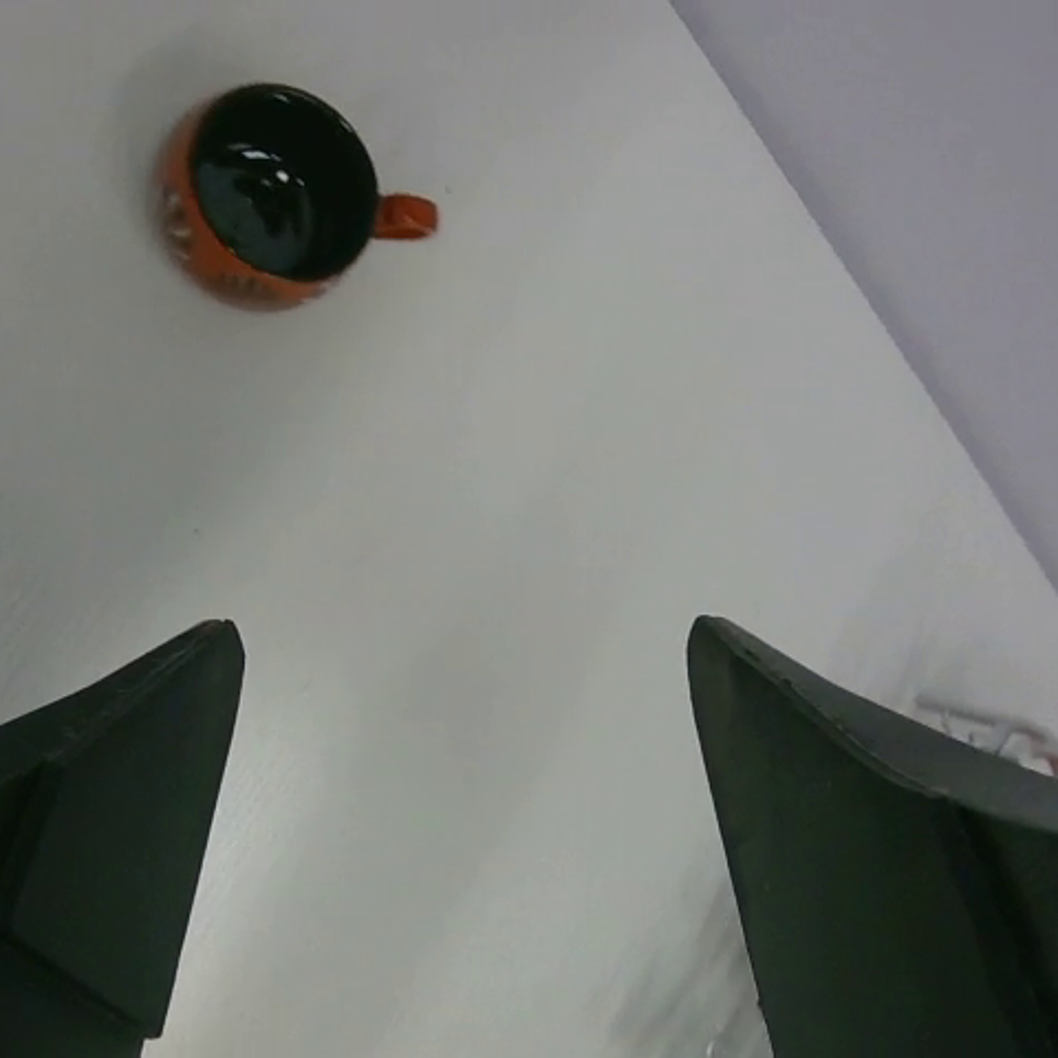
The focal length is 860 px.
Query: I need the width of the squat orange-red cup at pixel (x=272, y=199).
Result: Close to 84 millimetres.
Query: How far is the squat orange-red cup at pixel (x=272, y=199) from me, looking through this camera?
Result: I'd estimate 349 millimetres.
